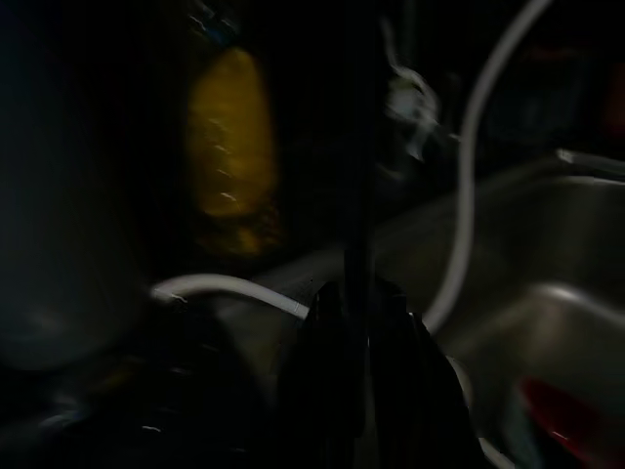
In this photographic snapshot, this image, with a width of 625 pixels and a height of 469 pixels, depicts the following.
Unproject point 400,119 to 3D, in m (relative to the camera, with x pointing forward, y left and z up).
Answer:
(0.408, -0.080, 0.114)

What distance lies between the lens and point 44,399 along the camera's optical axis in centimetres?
21.6

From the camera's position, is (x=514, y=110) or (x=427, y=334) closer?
(x=427, y=334)

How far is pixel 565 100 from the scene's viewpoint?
550mm

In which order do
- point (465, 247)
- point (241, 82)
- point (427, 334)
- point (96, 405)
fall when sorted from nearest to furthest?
point (427, 334) < point (96, 405) < point (241, 82) < point (465, 247)

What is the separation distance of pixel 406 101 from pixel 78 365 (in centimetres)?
35.4

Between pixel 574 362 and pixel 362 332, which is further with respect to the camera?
pixel 574 362

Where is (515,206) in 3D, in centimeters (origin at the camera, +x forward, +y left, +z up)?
(48.2, -23.3, 3.0)

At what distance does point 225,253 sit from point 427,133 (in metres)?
0.227

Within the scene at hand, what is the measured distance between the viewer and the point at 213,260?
0.336 m

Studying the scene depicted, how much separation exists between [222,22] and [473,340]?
440 mm

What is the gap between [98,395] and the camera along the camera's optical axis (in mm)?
218

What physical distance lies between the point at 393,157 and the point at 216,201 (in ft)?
0.660

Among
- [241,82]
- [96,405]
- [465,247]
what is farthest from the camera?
[465,247]

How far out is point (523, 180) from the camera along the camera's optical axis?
50.0 cm

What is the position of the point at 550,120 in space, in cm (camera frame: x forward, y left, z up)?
(54.2, -31.0, 15.1)

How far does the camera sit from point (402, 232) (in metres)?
0.404

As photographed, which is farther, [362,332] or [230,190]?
[230,190]

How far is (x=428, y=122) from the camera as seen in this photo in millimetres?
392

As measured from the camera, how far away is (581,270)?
0.528m

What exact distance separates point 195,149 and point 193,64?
60 mm

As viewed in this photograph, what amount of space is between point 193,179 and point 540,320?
474 mm

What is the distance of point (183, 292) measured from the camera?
0.966 ft
